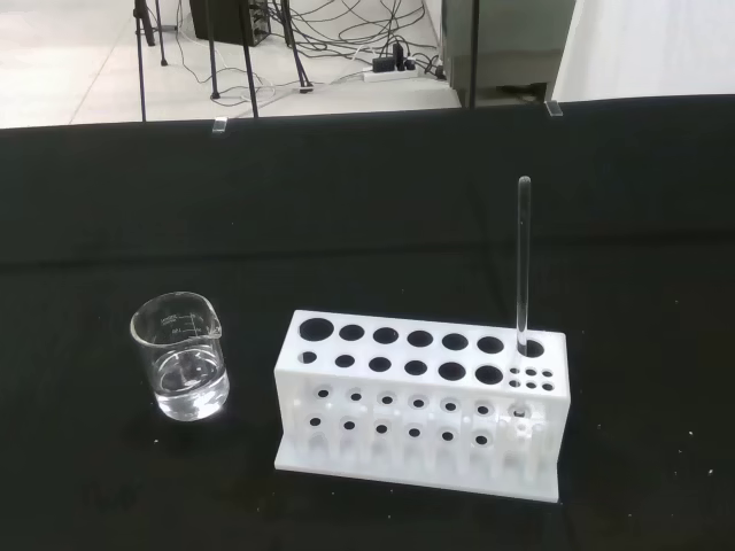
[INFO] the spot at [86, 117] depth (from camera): 261 cm.
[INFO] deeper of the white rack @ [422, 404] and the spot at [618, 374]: The spot at [618, 374].
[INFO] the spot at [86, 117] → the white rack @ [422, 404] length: 243 cm.
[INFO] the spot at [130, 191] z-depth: 91 cm.
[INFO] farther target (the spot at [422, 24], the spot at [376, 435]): The spot at [422, 24].
